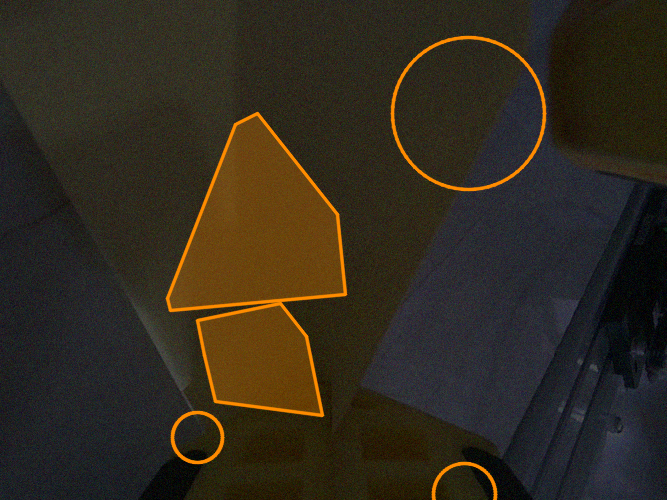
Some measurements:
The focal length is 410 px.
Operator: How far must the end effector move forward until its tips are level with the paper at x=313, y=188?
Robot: 0.023 metres.
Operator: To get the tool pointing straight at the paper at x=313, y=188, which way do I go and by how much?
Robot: Left: 0.004 metres, up: 0.044 metres.
